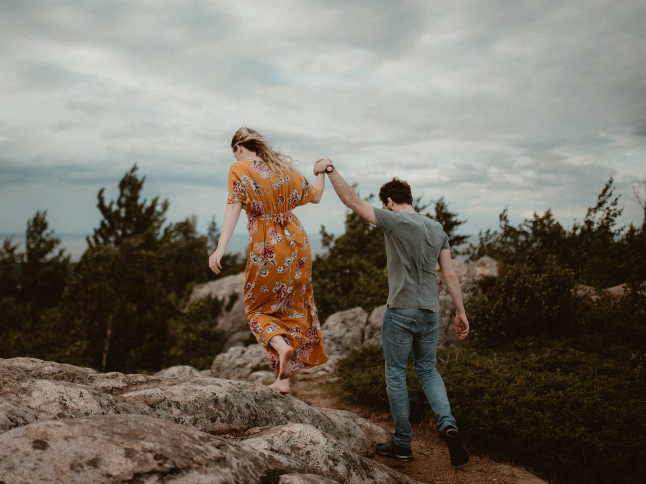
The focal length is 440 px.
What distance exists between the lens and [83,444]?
190cm

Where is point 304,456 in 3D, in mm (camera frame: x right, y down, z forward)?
(-113, 1285, 2610)

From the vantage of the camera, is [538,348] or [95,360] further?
[95,360]

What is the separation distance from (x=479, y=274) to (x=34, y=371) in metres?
10.8

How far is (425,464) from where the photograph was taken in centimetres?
397

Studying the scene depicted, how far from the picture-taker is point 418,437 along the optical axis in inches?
186

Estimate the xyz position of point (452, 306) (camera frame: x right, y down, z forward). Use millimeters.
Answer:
(2589, 1298, 8772)

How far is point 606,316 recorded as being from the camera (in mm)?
7402

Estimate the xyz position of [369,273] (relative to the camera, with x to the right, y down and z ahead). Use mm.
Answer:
(1375, 915, 12908)

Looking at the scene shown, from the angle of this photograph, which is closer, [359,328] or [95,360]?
[359,328]

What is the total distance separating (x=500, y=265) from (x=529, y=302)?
18.0 feet

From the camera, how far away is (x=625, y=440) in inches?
153

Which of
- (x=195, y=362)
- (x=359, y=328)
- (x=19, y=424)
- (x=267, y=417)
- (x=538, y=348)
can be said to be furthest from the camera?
(x=195, y=362)

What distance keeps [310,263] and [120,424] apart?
7.47 feet

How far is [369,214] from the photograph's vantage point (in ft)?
11.4

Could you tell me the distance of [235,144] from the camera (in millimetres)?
4197

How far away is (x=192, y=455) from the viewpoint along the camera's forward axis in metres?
2.03

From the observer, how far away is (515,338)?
6928 millimetres

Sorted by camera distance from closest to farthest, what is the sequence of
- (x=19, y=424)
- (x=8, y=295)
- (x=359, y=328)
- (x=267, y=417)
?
(x=19, y=424) → (x=267, y=417) → (x=359, y=328) → (x=8, y=295)

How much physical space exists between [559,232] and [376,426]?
26.9 ft

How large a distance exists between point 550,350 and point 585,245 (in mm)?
6267

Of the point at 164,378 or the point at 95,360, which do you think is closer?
the point at 164,378

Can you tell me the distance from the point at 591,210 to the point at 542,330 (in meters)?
6.07
